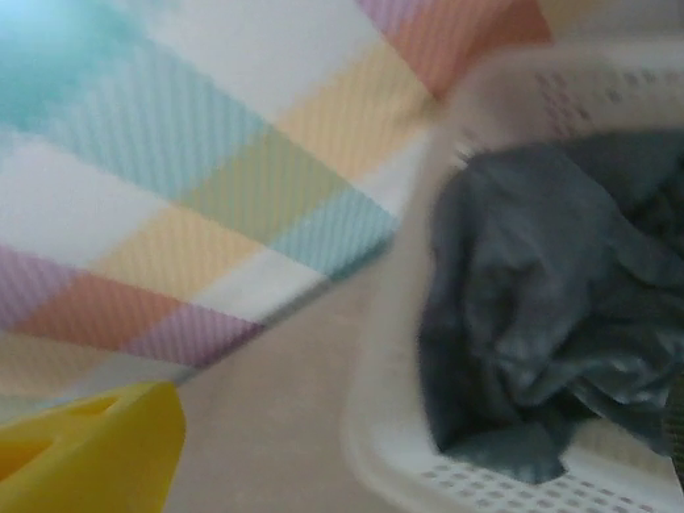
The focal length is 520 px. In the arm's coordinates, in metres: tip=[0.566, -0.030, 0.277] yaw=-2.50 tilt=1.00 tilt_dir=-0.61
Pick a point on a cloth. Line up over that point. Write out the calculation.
Cloth: pixel (603, 270)
Spot straight below the gripper: (622, 446)
Error right in the image ≈ 0.013 m, ignoring height (the point only appears left of the landing spot because of the viewpoint)
Error up in the image ≈ 0.085 m
Image right, in the arm's axes = (cos(yaw), sin(yaw)) = (cos(-2.50), sin(-2.50)) = (-0.801, -0.598)
Image up, in the arm's axes = (-sin(yaw), cos(yaw)) = (0.598, -0.801)
Move = error right * image right + error up * image up = 0.013 * (-0.801, -0.598) + 0.085 * (0.598, -0.801) = (0.040, -0.076) m
New position = tip + move = (0.566, -0.030) + (0.040, -0.076) = (0.606, -0.106) m
Length of the move = sqrt(0.040^2 + (-0.076)^2) = 0.086 m
Lined up before the move (within 0.02 m)? 0.086 >= 0.02, so no
